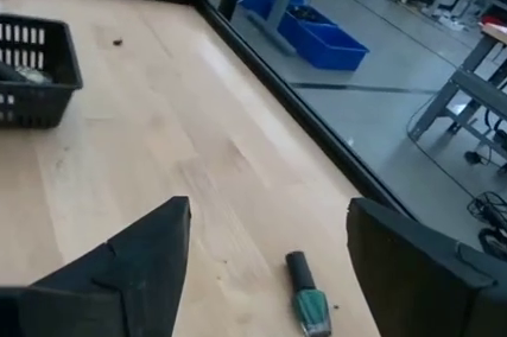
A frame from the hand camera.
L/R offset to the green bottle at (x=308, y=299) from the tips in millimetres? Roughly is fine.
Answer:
44 millimeters right
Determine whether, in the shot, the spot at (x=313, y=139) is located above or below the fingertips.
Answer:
above
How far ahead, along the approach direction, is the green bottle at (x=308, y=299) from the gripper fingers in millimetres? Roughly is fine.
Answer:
113 millimeters
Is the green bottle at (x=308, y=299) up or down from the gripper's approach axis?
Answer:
down
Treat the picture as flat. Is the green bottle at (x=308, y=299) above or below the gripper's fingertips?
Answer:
below
